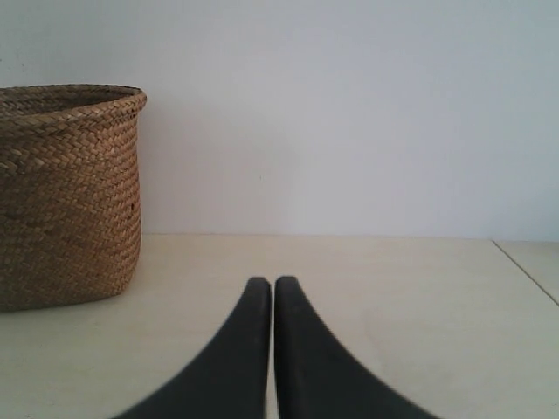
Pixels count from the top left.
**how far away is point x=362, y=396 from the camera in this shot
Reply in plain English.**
Looking through the camera, point x=362, y=396 is about 6.4 centimeters away.

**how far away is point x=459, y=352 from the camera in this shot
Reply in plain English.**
Looking through the camera, point x=459, y=352 is about 45.5 centimeters away.

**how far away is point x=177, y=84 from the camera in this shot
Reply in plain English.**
Looking through the camera, point x=177, y=84 is about 61.5 centimeters away.

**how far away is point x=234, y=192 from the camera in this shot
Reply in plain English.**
Looking through the camera, point x=234, y=192 is about 67.7 centimeters away.

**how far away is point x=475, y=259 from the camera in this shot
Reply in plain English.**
Looking through the camera, point x=475, y=259 is about 63.9 centimeters away.

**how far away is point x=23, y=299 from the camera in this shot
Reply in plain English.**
Looking through the camera, point x=23, y=299 is about 49.2 centimeters away.

